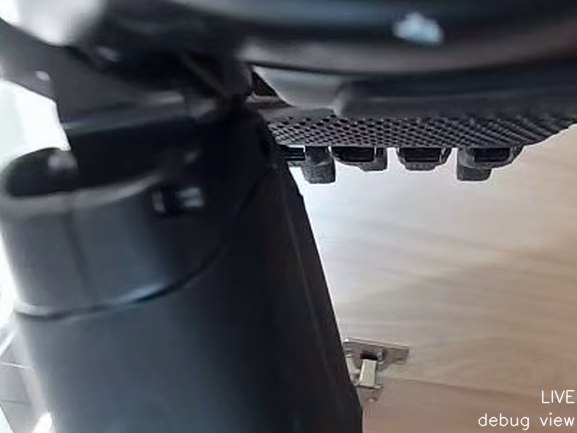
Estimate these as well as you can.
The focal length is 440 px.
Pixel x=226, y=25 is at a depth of 4.8 cm.
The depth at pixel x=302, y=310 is 6.7 cm.
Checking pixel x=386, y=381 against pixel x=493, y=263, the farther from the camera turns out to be pixel x=386, y=381.
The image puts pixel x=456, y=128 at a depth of 8.0 cm.
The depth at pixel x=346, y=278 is 29.6 cm.
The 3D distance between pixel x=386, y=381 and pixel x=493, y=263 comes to 13.2 cm.
